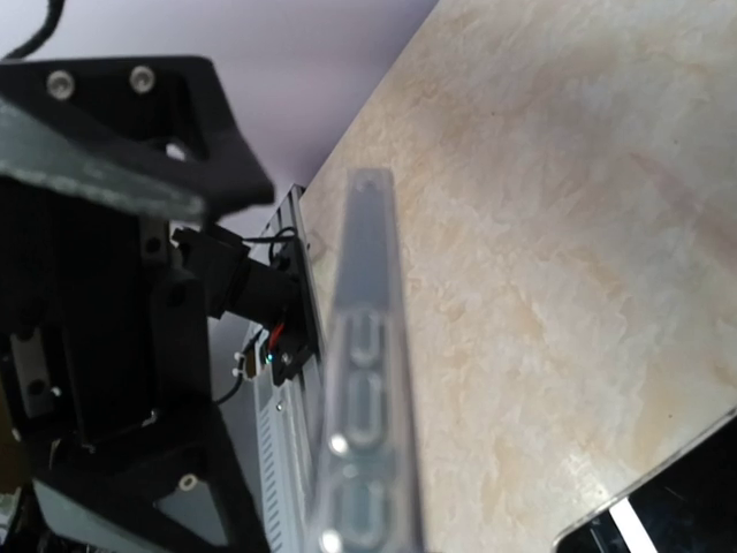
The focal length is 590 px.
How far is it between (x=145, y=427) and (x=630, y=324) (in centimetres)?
23.1

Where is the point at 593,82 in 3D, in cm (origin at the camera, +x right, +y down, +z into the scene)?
(15.6, -13.2, 37.2)

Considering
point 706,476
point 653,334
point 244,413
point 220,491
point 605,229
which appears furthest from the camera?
point 244,413

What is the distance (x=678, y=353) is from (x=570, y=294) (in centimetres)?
8.1

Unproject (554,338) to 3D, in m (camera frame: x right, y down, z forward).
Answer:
(0.108, 0.035, 0.322)

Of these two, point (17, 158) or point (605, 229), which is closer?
point (17, 158)

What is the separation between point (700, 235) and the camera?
265 mm

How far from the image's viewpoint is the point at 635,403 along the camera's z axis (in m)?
0.262

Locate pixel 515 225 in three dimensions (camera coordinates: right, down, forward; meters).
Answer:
(0.102, -0.035, 0.388)

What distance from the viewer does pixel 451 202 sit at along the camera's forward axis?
462 mm

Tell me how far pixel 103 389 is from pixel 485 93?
0.405m

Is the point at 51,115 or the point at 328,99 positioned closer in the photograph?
the point at 51,115

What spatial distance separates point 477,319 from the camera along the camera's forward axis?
0.384 meters

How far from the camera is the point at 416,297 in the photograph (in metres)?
0.452

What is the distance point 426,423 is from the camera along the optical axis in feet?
1.263

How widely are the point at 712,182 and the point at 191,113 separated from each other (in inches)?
10.10

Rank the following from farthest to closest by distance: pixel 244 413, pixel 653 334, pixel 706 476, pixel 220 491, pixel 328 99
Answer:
pixel 328 99
pixel 244 413
pixel 653 334
pixel 706 476
pixel 220 491

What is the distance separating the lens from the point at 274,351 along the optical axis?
61.7cm

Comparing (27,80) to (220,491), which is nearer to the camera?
(27,80)

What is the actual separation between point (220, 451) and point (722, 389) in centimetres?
20.6

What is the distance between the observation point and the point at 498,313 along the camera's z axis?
1.208 feet

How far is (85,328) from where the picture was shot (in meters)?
0.169

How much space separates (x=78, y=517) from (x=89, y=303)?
0.064 m
